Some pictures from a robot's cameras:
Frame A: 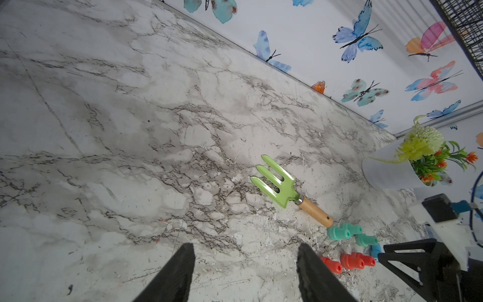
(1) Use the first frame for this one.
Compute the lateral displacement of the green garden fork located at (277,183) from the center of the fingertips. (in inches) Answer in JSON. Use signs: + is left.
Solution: {"left_in": -2.6}
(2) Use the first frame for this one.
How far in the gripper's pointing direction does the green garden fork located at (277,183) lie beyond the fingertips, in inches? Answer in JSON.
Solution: {"answer_in": 8.3}
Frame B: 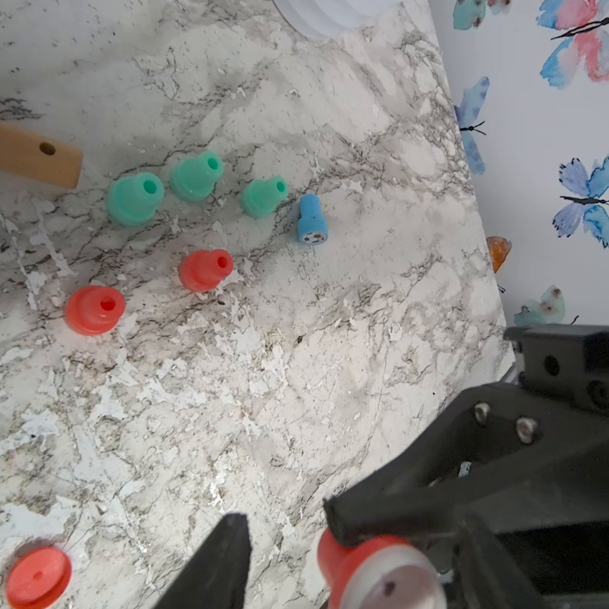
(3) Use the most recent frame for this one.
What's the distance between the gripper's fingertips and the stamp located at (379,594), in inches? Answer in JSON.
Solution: {"answer_in": 0.6}
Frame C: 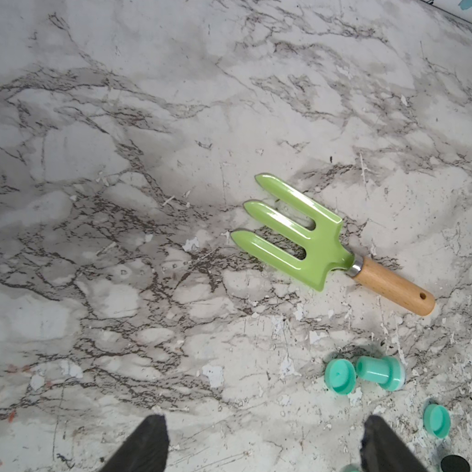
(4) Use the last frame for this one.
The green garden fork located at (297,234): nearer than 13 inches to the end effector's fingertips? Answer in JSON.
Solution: {"answer": true}
